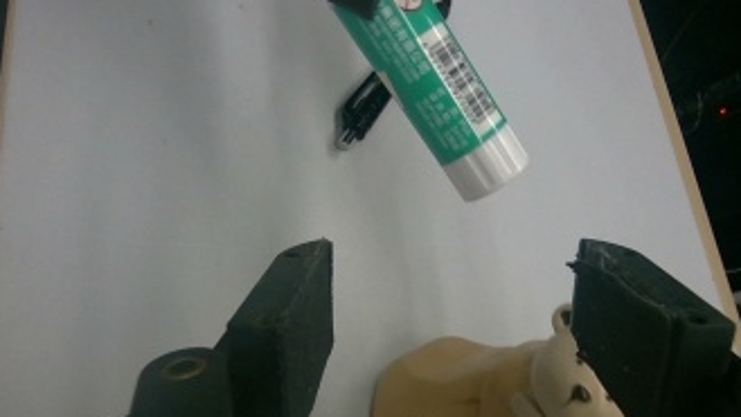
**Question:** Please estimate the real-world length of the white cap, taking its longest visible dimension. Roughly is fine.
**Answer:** 2 centimetres

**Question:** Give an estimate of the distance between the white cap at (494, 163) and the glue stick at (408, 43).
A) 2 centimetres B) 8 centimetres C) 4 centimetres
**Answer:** C) 4 centimetres

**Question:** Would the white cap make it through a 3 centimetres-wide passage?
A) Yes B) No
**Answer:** A) Yes

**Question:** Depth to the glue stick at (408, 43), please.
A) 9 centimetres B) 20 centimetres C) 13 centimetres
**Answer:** C) 13 centimetres

